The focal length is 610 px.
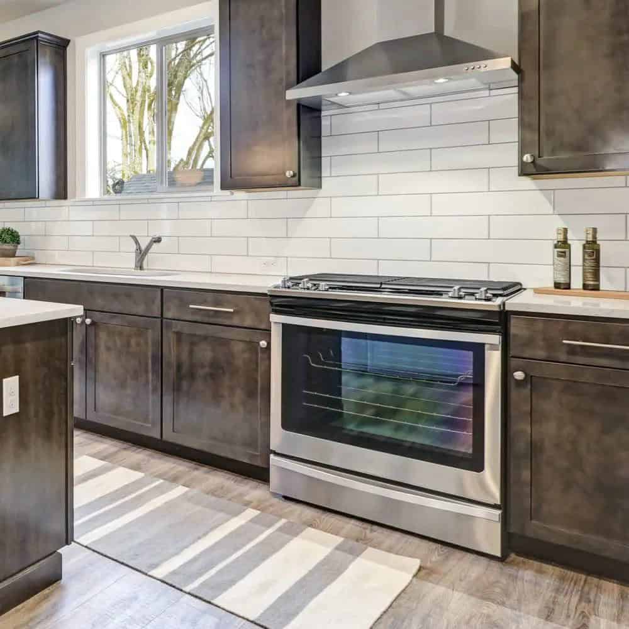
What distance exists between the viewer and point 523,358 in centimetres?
215

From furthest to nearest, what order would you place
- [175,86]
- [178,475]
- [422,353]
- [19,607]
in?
[175,86]
[178,475]
[422,353]
[19,607]

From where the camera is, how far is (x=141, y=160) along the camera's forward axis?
4.12 m

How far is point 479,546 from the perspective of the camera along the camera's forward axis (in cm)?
225

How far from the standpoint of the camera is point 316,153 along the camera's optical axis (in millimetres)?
3182

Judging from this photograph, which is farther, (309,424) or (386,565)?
(309,424)

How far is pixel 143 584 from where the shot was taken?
2061 millimetres

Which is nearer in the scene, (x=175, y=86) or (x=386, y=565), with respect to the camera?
(x=386, y=565)

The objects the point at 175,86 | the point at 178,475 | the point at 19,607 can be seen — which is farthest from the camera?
the point at 175,86

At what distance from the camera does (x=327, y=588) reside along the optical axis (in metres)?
2.04

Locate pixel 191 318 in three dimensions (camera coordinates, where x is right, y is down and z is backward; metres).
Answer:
(-0.61, 0.02, -3.02)

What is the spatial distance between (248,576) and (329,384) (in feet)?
2.72

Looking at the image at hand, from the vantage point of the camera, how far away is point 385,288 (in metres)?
2.44

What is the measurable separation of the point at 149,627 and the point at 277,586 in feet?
1.43

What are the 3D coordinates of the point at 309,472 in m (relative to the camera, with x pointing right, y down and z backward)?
(-0.02, 0.69, -2.64)

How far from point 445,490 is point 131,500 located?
137 cm

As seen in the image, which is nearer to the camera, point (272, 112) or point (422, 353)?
point (422, 353)

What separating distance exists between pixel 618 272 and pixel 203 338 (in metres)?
1.89

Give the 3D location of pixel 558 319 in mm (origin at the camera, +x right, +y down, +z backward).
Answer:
(834, 18, -2070)

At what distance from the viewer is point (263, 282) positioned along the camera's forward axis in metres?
3.01

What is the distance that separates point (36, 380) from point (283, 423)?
1.12 meters

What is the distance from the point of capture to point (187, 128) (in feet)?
12.7

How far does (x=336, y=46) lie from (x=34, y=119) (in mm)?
2272
